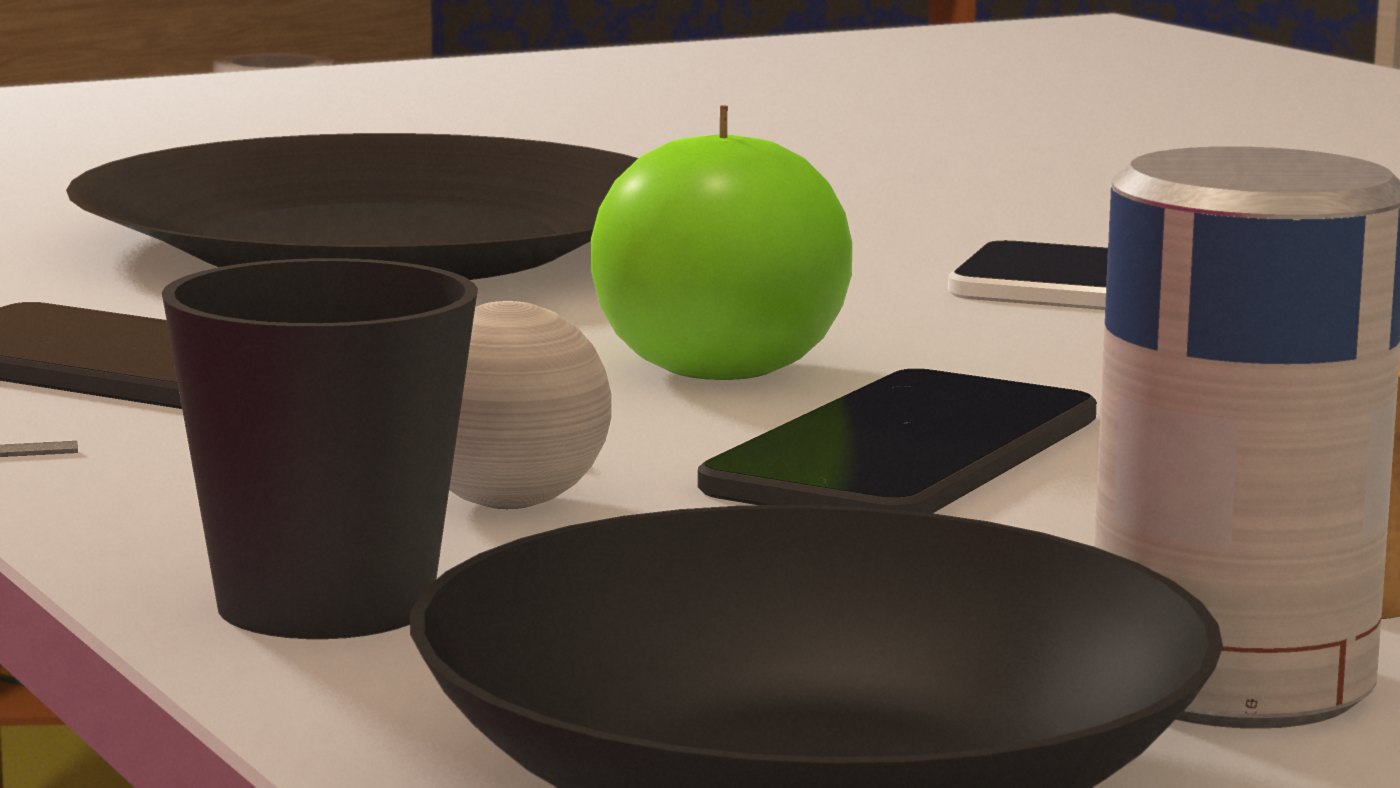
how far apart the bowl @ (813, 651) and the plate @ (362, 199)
Around 59.3 centimeters, point to point.

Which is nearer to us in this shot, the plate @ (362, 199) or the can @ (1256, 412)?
Going with the can.

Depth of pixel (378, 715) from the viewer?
71.4 centimeters from the camera.

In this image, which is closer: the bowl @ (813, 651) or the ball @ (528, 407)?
The bowl, by the look of it.

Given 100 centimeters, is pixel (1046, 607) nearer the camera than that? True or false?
True

